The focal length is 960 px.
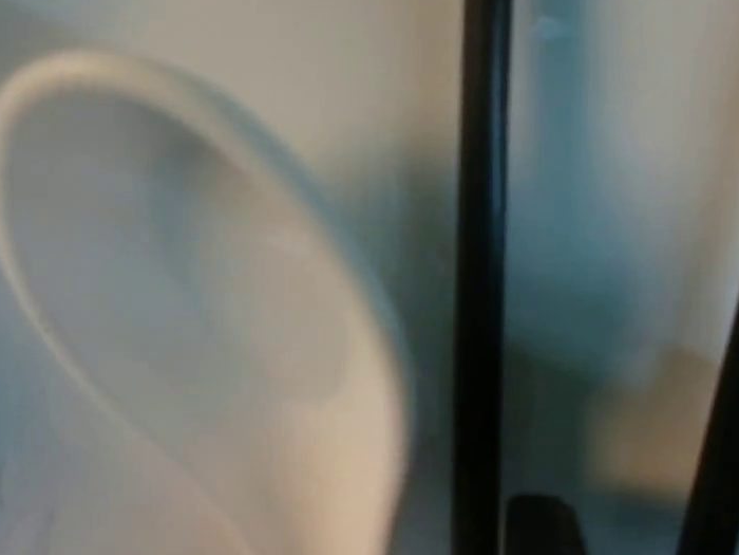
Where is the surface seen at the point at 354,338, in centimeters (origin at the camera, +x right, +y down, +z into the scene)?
(-0.2, 0.8, 11.9)

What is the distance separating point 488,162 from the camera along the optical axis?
10.8 cm

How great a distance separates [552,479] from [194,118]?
0.07 metres

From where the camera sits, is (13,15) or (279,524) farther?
(279,524)

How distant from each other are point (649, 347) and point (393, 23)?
0.166ft

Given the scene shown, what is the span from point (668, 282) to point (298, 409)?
1.93 inches

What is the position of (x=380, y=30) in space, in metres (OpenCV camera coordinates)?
(0.001, -0.027, 0.105)

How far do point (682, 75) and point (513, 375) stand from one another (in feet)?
0.14

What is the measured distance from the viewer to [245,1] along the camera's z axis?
0.345 ft

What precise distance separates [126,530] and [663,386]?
74 mm

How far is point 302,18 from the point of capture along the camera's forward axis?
10.5 centimetres

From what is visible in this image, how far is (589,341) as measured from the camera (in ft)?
0.39

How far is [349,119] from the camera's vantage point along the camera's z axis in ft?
0.36

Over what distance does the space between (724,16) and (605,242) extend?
0.03m

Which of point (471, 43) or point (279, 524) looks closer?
point (471, 43)

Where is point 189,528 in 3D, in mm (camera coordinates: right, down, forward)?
(-24, 34, 130)

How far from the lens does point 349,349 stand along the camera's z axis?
0.12 m

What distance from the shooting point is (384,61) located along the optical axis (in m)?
0.11

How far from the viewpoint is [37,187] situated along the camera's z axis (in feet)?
0.37

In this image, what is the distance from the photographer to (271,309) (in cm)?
11.8

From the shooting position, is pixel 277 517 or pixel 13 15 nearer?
pixel 13 15
